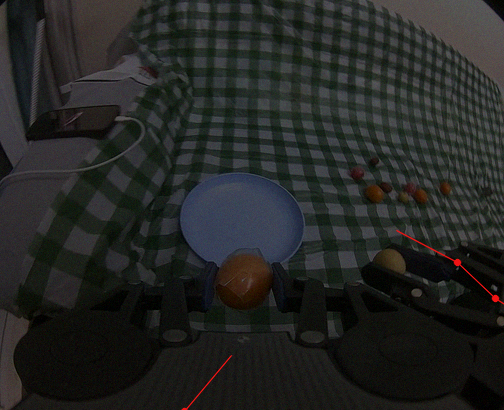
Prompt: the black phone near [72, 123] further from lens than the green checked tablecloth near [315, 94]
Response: no

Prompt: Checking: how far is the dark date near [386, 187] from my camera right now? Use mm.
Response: Depth: 476 mm.

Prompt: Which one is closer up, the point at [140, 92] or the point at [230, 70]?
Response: The point at [140, 92] is closest.

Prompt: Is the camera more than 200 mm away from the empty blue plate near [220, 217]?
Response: yes

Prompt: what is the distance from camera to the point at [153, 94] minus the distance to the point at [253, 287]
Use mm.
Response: By about 286 mm.

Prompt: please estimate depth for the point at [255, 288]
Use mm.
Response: Approximately 118 mm.

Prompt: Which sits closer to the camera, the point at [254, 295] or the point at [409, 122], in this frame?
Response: It looks like the point at [254, 295] is nearer.

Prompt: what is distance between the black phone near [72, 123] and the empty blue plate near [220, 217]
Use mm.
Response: approx 288 mm

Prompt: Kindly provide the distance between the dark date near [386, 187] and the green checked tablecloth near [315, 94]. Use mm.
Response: Around 338 mm.

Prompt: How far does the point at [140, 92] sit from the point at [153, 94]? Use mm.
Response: Approximately 28 mm.

